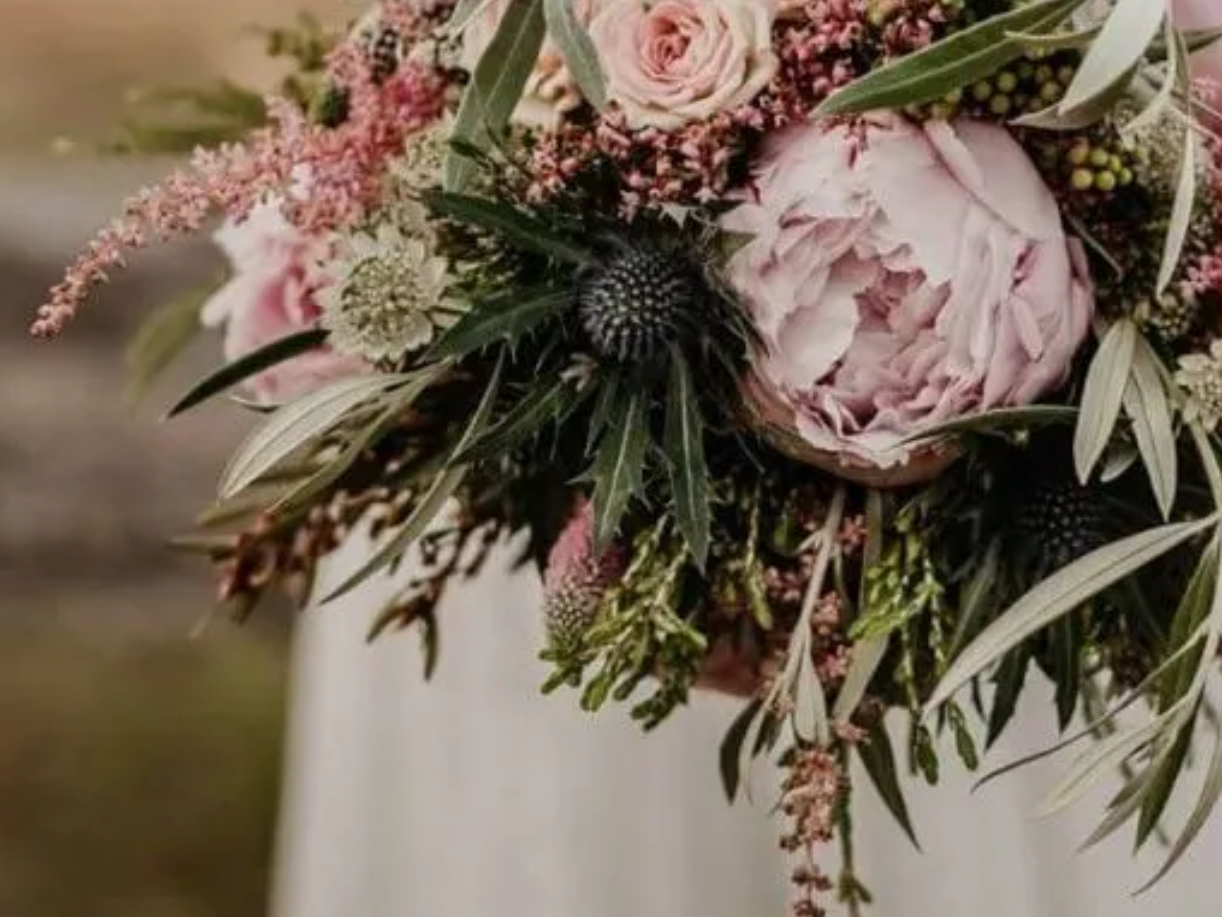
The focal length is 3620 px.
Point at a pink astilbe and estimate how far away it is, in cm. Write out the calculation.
Location: (287, 152)
Edge pixels: (32, 326), (436, 56)
Size in the image = √((436 - 32)² + (326 - 56)²) = 486 px
Actual size ≈ 12.3 cm
Depth = focal length · actual size / size in the image = 3620 · 12.3 / 486 = 91.6 cm
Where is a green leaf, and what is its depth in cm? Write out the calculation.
Location: (1062, 598)
Edge pixels: (927, 703), (1215, 516)
Size in the image = √((1215 - 927)² + (703 - 516)²) = 343 px
Actual size ≈ 8.2 cm
Depth = focal length · actual size / size in the image = 3620 · 8.2 / 343 = 86.5 cm
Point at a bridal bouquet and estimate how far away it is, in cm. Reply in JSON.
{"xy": [857, 215], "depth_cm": 85.7}
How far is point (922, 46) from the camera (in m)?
0.868
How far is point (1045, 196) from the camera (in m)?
0.878
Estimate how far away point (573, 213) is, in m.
0.894
